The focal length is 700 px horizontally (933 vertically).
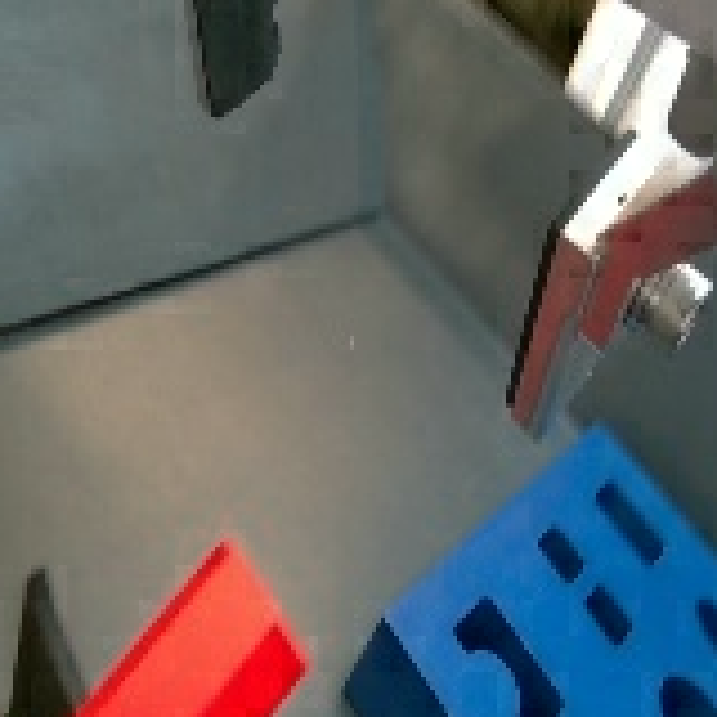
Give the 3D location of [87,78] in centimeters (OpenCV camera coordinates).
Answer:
(-16.3, -12.6, 41.3)

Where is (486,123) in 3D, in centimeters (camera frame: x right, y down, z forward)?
(10.4, -14.4, 57.1)

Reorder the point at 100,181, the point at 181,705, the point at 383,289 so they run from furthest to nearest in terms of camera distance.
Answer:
the point at 383,289 → the point at 100,181 → the point at 181,705

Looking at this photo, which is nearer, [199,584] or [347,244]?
[199,584]

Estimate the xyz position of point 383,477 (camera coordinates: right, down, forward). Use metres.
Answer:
(0.015, 0.055, 0.433)

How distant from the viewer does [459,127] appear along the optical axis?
1.910 ft

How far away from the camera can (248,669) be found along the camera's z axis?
19.5 cm

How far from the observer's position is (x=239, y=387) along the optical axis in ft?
1.401

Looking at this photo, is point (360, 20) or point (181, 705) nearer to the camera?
point (181, 705)

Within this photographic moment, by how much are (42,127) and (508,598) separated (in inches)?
12.51

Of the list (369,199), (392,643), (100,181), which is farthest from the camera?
(369,199)

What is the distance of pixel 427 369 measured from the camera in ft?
1.693

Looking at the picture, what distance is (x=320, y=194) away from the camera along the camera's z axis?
0.562 meters

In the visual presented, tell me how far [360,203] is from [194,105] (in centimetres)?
17.4

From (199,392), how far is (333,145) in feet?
0.764

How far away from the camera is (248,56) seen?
16.0 centimetres

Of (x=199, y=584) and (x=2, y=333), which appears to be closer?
(x=199, y=584)

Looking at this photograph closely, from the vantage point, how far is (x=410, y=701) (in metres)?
0.308

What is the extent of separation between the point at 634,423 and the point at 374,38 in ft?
1.070

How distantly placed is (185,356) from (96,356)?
0.053 metres

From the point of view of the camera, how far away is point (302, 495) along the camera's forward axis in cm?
39.9

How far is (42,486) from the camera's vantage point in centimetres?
33.3

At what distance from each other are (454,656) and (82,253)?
26.8 centimetres
